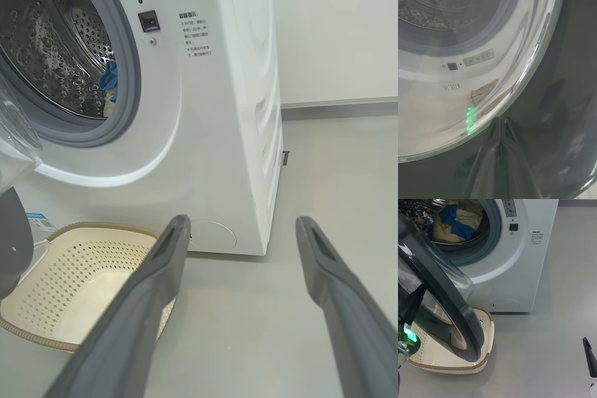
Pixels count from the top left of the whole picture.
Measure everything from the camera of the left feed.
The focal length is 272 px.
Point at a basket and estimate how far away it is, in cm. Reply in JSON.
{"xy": [88, 271], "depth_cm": 63.5}
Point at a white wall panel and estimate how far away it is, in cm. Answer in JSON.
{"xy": [376, 50], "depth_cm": 82.3}
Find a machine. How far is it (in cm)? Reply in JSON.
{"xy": [220, 139], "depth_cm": 40.0}
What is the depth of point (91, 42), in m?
0.688
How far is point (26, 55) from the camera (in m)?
0.570
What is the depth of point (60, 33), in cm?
65.2
